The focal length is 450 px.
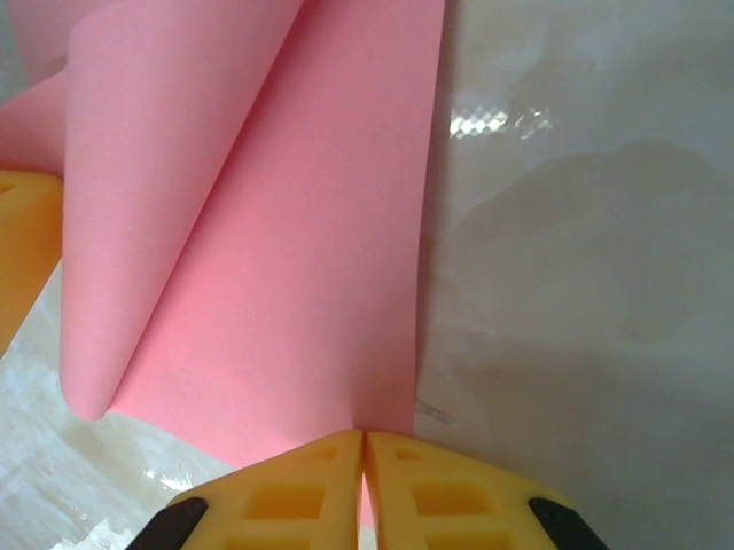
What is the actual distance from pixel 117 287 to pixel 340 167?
50mm

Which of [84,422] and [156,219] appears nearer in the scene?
[156,219]

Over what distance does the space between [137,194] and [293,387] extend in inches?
1.80

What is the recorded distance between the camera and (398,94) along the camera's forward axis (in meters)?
0.06

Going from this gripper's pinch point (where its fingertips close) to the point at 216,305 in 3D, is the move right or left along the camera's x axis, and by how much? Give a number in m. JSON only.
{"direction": "left", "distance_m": 0.031}

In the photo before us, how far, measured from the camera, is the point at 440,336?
72 millimetres

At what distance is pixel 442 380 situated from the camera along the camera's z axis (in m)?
0.07

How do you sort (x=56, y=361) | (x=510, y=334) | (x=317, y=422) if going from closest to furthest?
(x=510, y=334)
(x=317, y=422)
(x=56, y=361)

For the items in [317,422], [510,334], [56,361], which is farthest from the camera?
[56,361]

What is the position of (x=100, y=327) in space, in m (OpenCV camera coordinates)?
(-0.055, 0.010, 0.092)

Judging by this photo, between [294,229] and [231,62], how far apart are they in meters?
0.03

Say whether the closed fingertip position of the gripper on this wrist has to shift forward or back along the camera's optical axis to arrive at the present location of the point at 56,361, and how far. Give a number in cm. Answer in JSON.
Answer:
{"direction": "forward", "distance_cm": 4.6}

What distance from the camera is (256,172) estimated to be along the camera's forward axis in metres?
0.07

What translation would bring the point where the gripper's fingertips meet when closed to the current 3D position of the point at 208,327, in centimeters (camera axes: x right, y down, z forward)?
(-3.4, -2.5, 0.2)

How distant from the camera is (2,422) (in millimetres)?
181

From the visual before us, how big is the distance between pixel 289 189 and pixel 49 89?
54 mm

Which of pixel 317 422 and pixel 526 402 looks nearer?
pixel 526 402

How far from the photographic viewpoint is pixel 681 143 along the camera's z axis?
49mm

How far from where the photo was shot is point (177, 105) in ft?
0.21

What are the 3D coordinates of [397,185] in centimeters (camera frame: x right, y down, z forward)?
(0.4, -1.4, 6.5)

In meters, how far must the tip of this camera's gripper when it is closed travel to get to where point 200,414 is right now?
0.04

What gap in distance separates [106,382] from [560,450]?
0.10 m

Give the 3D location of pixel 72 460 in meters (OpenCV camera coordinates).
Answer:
(-0.107, 0.065, 0.162)

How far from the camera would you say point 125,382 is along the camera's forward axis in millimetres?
120

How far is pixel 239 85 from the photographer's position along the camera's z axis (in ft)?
0.21
